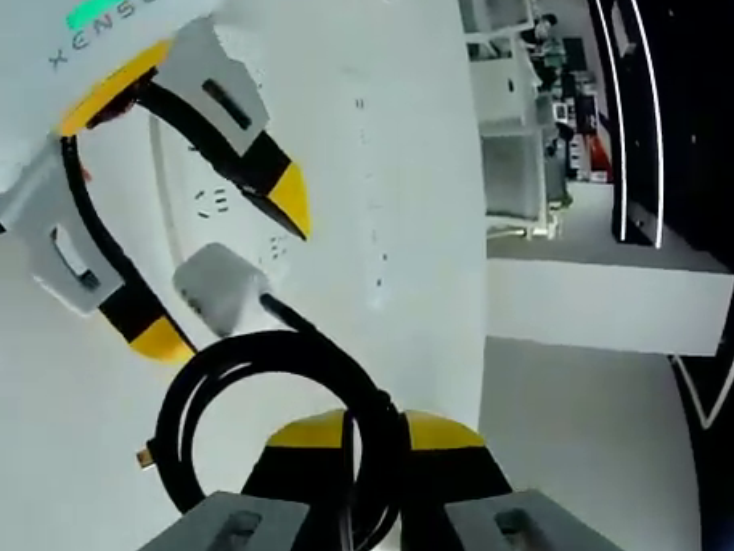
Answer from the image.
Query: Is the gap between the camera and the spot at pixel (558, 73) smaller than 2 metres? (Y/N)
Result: N.
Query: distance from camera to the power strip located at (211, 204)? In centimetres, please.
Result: 21.6 centimetres.
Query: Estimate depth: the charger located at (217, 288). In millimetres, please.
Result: 145 millimetres.
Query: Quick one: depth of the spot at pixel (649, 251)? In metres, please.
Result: 2.050 metres.
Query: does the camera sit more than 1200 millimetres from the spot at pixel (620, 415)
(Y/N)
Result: Y.
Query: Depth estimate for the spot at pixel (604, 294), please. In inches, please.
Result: 80.4 inches.
